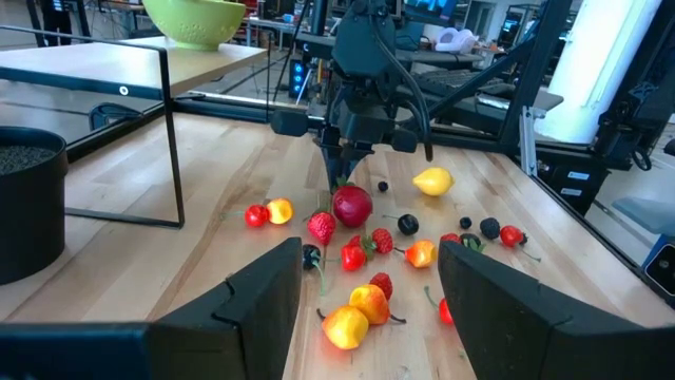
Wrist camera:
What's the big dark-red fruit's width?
Around 2.0 in
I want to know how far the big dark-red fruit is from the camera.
Around 16.4 in
